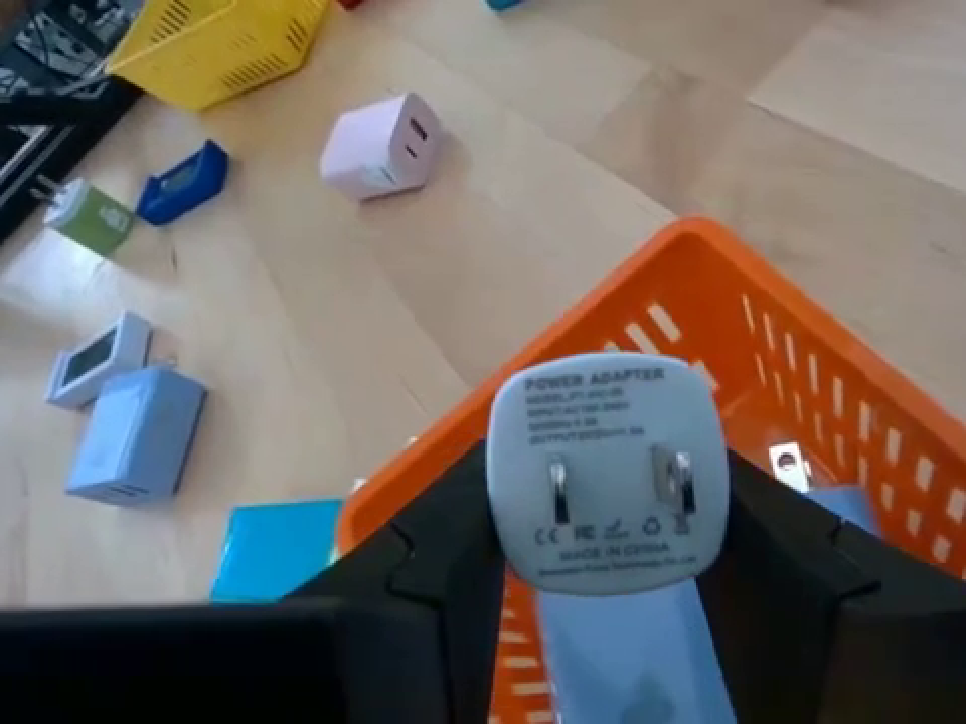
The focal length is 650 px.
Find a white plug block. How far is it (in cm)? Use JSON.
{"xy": [608, 445], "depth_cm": 8.2}
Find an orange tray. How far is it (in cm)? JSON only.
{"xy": [697, 302], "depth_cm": 14.1}
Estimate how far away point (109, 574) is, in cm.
29.1
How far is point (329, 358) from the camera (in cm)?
28.1
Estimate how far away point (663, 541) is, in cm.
8.1
